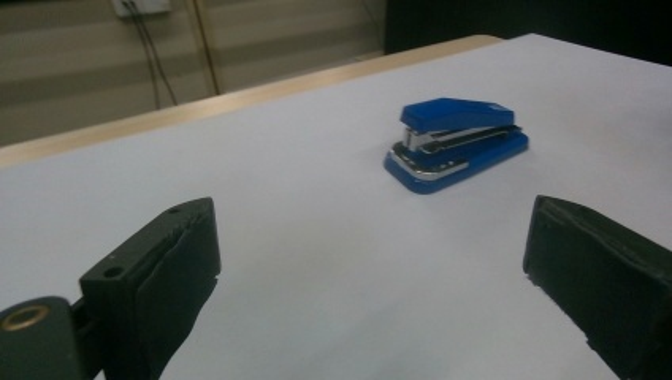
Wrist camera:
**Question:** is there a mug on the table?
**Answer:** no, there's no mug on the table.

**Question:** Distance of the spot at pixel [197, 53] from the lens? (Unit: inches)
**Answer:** 52.5

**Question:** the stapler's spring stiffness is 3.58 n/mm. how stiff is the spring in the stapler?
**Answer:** 3.58 n/mm

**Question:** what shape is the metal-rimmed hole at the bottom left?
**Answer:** round, like a ring

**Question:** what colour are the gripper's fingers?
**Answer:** they're a dark, nearly black colour.

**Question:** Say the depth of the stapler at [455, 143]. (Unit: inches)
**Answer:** 11.1

